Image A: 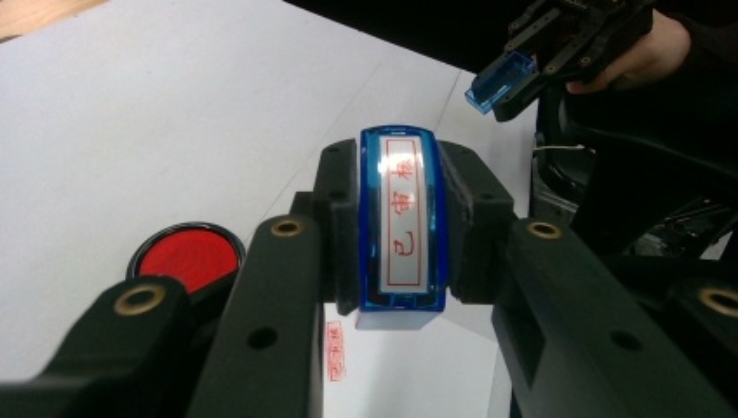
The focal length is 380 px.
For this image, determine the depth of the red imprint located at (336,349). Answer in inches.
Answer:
9.1 inches.
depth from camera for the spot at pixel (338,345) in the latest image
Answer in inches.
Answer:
9.1 inches.
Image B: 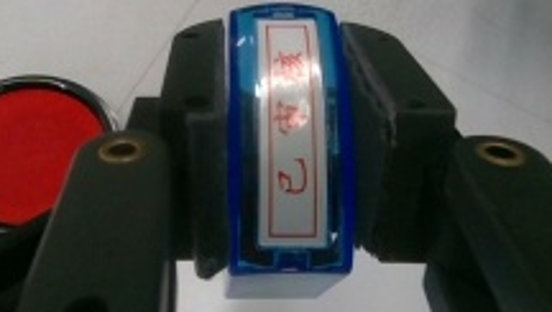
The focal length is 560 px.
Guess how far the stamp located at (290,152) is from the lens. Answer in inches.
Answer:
3.6 inches.
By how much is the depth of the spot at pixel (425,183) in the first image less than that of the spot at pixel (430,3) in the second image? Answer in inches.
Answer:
8.4 inches.
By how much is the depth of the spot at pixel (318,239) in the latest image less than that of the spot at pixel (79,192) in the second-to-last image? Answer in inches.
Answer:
6.6 inches.
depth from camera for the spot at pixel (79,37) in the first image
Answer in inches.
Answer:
14.4 inches.
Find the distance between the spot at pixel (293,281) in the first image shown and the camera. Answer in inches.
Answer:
2.5 inches.
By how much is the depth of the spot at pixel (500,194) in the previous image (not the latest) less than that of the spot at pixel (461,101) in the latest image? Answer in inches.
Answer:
7.7 inches.
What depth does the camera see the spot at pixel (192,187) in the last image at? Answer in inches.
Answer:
3.4 inches.
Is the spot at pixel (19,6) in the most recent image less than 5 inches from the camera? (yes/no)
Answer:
No.
